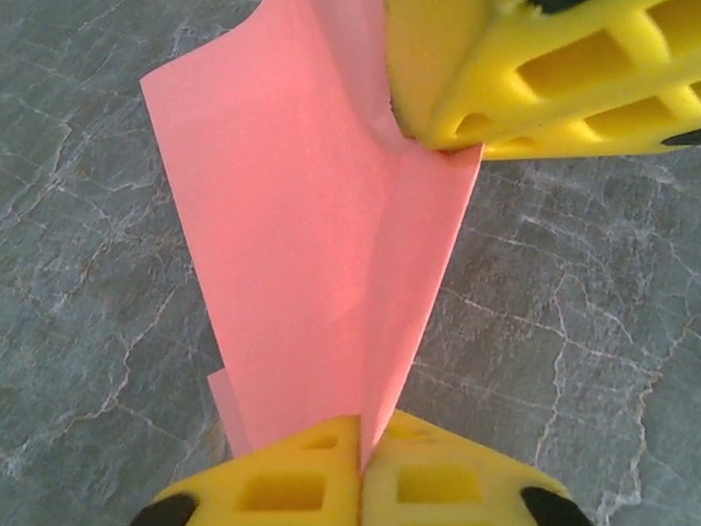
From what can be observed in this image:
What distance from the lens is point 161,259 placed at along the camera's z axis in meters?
0.137

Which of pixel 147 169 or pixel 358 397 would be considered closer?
pixel 358 397

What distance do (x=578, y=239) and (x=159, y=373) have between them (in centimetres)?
10.9

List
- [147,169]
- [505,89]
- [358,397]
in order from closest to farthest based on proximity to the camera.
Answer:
[505,89] < [358,397] < [147,169]

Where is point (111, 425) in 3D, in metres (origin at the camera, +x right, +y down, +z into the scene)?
(-0.057, 0.039, 0.123)

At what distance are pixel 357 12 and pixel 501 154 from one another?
9.7 centimetres

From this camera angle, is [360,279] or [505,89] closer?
[505,89]

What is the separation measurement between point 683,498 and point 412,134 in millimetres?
93

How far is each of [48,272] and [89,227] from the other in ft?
0.053

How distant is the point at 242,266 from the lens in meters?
0.131

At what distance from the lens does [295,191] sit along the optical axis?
13.4 centimetres

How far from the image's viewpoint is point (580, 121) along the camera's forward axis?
64mm

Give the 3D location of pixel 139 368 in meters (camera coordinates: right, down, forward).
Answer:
(-0.052, 0.026, 0.127)

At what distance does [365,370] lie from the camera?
11.3 cm

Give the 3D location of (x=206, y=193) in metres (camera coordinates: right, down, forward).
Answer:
(-0.040, -0.020, 0.141)

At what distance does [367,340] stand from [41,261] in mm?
96

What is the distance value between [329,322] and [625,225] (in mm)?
77

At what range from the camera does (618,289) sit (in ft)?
0.386

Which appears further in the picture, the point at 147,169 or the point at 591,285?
the point at 147,169

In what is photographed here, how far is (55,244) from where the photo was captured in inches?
5.65

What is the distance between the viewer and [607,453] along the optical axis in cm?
10.6

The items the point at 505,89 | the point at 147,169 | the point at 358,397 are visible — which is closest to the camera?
the point at 505,89

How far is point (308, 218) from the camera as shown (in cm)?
13.1
